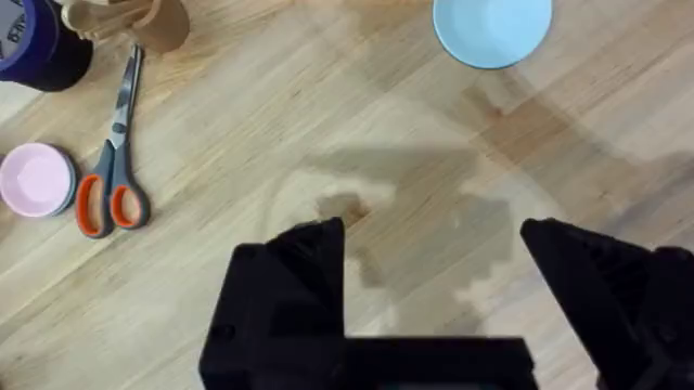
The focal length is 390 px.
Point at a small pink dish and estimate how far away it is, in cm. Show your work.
Pixel: (35, 178)
Opposite edges: (38, 143), (38, 217)
Size in pixels = 217 - 143 = 74 px
Real size ≈ 7.9 cm
Depth = focal length * real size / size in pixels = 390 * 7.9 / 74 = 41.6 cm
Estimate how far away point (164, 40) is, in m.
0.405
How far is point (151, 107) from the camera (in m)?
0.428
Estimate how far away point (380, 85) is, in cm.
40.8
